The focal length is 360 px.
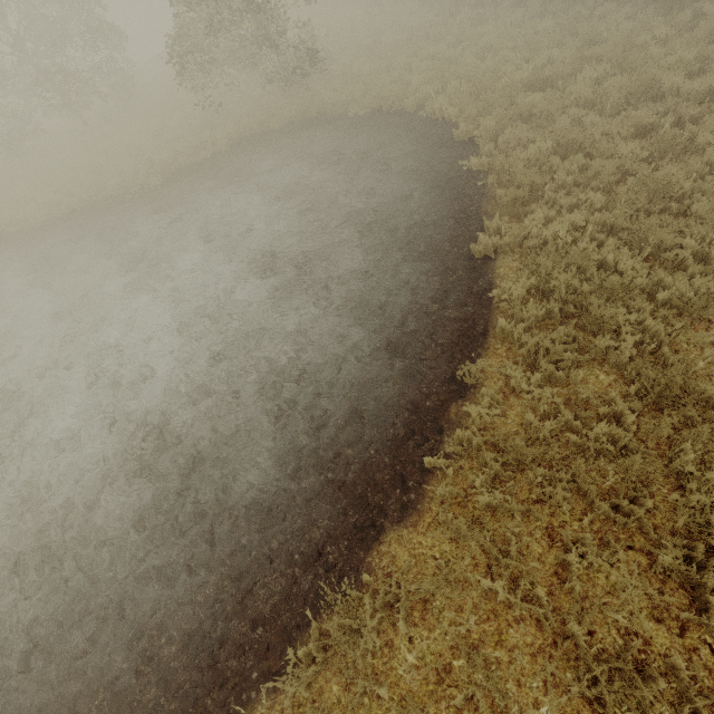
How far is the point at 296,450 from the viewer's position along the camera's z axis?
5.67 m

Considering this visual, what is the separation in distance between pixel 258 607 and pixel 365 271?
616 centimetres

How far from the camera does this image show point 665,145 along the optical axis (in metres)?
6.89

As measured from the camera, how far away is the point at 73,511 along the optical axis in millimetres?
6172

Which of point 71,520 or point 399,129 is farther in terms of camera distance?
point 399,129

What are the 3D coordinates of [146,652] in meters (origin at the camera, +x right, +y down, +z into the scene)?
(-2.67, 3.75, 4.53)

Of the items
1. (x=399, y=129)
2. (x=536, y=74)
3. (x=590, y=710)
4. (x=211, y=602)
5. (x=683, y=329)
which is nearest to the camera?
(x=590, y=710)

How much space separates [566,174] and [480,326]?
3915mm

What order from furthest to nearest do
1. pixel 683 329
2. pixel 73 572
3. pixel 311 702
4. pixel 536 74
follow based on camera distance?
pixel 536 74
pixel 73 572
pixel 683 329
pixel 311 702

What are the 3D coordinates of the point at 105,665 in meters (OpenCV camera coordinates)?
(-3.22, 3.95, 4.57)

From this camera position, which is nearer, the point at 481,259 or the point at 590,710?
the point at 590,710

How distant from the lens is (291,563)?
4672mm

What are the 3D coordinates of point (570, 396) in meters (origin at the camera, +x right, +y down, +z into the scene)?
(2.96, 0.55, 4.95)

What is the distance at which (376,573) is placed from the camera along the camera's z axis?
4.33 meters

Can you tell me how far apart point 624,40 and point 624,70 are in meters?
2.35

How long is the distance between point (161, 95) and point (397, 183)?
20.0 metres

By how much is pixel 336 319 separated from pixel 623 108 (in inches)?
326

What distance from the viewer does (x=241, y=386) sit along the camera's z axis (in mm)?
6812

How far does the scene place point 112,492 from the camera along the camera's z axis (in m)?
6.19

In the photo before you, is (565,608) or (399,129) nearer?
(565,608)

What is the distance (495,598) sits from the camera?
389 cm

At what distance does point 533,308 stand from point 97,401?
8858mm

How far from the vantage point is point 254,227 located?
1027 cm
